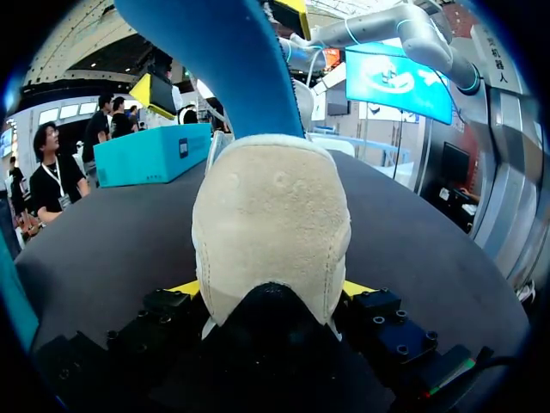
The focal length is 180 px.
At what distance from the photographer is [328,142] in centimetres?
156.0

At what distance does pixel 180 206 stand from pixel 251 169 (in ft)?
0.832

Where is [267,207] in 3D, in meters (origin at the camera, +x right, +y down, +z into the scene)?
(-0.002, -0.001, 0.070)

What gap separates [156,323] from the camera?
0.054m

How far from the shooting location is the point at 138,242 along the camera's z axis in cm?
18.5

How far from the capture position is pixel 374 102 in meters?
1.191

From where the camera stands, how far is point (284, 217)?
0.229 ft

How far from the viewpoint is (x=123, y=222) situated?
0.222m

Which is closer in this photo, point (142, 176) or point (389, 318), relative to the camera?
point (389, 318)

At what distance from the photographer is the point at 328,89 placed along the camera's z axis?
4971mm

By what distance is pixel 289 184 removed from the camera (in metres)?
0.071

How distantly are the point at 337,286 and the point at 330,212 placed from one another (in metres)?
0.035

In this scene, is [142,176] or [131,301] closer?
[131,301]

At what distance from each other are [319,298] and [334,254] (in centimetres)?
2.1

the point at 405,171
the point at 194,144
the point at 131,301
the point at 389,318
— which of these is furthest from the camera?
the point at 405,171

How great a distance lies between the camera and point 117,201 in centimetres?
29.0

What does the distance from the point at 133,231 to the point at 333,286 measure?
261mm

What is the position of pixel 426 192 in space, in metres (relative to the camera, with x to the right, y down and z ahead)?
(1.572, -0.188, 1.368)

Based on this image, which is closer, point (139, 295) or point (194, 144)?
point (139, 295)

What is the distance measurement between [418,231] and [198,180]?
1.526ft

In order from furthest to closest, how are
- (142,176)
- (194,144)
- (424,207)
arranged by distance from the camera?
(194,144)
(142,176)
(424,207)

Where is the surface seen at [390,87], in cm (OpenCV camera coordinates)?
(100.5, -105.6, 104.4)

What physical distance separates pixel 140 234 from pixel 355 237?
286mm
